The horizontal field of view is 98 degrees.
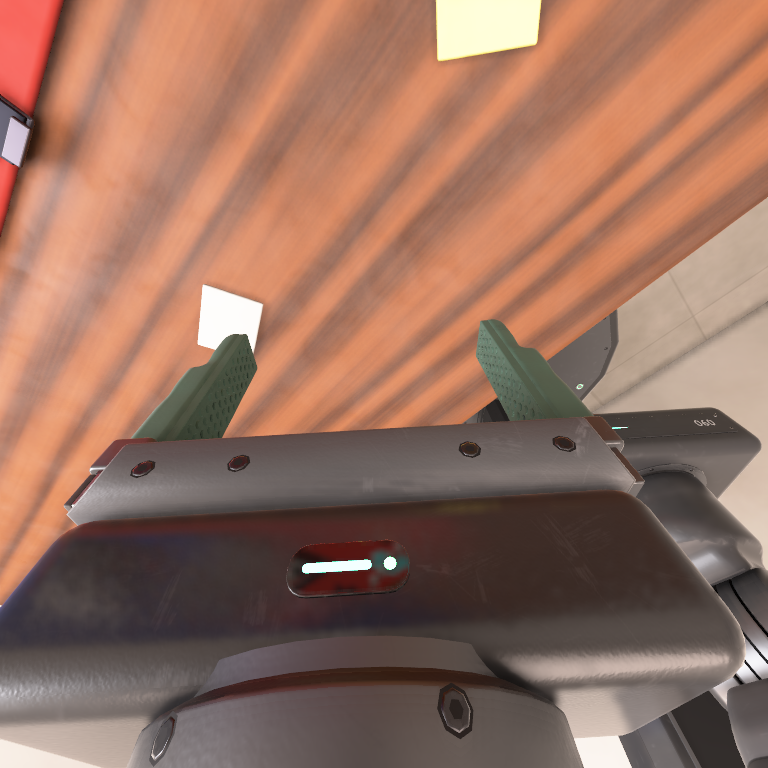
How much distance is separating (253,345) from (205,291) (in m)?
0.058

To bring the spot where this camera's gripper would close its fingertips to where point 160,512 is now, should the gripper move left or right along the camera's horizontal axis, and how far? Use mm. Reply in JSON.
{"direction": "left", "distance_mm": 34}

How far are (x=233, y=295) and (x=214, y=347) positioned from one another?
0.057m

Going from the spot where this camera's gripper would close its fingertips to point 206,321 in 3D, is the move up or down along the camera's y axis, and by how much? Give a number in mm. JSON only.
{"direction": "up", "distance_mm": 35}

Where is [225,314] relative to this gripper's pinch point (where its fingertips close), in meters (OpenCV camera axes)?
(-0.128, -0.041, 0.123)

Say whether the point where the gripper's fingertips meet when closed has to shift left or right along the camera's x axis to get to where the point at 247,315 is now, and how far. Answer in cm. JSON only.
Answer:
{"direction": "left", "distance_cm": 11.0}

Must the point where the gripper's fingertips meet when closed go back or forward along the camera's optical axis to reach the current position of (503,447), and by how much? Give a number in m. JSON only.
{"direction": "back", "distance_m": 0.090}

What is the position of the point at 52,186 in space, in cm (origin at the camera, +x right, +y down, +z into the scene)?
(-23.1, -13.8, 22.9)

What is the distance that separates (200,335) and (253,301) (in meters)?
0.062

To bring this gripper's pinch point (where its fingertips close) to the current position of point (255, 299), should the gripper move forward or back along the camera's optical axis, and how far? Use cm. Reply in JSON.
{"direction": "forward", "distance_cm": 11.9}

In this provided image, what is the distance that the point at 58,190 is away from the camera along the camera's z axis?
0.231 meters

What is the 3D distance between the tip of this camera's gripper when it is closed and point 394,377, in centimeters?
17.4

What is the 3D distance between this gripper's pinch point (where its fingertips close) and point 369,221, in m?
0.137

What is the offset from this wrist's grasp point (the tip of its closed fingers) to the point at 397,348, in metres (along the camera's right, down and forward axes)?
(0.022, -0.015, 0.153)

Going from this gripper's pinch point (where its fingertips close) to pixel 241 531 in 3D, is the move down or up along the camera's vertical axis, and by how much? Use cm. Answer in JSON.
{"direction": "down", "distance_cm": 4.5}

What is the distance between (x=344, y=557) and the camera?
0.172ft

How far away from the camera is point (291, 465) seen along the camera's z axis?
70 mm

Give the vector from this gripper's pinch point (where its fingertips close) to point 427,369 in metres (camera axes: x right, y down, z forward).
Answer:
(0.053, 0.005, 0.169)

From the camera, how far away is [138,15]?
0.185m

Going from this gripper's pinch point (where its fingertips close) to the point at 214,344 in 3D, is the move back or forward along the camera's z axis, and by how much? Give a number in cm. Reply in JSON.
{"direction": "forward", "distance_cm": 13.9}
